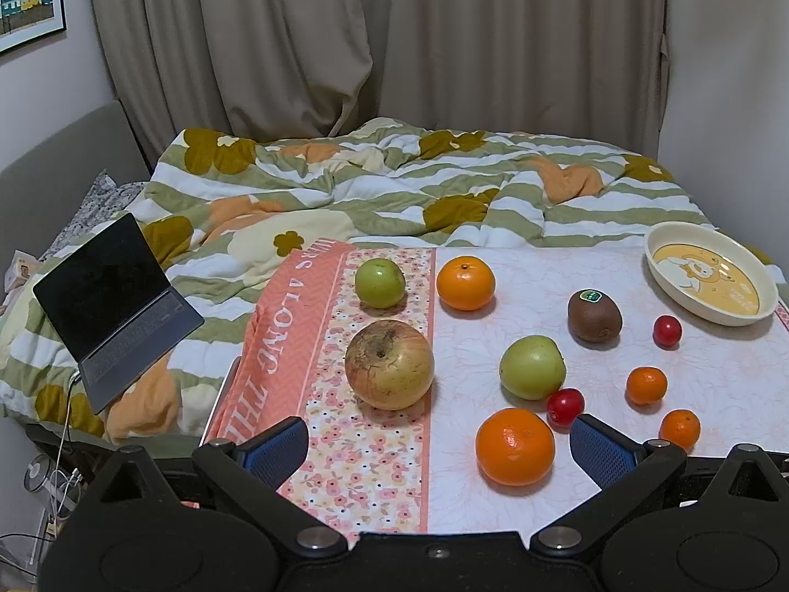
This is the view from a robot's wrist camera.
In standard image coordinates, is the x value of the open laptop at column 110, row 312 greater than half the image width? no
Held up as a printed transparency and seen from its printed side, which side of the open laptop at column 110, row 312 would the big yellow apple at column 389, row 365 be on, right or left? right
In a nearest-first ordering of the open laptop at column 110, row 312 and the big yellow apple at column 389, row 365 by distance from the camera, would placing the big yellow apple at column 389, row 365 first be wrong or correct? correct
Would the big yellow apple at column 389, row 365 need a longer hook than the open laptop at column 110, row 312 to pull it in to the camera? no
